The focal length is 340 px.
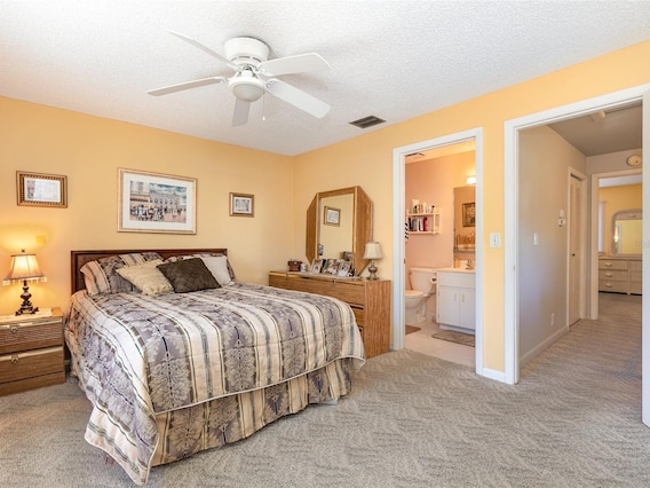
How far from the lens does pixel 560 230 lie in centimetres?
424

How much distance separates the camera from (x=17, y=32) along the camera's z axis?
78.9 inches

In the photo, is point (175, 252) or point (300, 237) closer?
point (175, 252)

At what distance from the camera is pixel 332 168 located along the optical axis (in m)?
4.52

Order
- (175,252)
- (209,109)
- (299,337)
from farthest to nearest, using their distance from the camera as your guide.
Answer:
(175,252) > (209,109) > (299,337)

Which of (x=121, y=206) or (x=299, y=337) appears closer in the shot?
(x=299, y=337)

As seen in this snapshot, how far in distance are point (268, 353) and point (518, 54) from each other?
260 cm

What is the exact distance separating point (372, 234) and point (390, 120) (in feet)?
4.15

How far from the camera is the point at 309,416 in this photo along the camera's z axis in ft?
7.48

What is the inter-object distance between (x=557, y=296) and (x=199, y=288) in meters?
4.13

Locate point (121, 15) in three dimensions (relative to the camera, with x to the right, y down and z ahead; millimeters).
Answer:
(-1156, -1295, 1876)

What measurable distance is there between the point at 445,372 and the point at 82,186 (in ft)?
12.8

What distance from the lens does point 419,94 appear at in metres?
3.01

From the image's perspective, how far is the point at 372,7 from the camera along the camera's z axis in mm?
1880

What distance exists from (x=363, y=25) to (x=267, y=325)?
1.90 m

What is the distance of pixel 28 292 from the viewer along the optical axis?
2.90 m

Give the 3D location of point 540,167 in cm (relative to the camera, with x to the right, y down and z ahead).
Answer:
(227, -80, 368)

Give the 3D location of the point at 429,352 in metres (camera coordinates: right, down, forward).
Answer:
(1.12, 1.16, 3.70)

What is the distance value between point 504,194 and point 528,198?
718 mm

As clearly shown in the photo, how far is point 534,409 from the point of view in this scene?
2.43 metres

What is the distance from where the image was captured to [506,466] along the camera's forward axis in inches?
71.1

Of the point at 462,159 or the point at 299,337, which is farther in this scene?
the point at 462,159

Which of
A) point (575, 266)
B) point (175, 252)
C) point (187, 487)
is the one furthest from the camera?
point (575, 266)
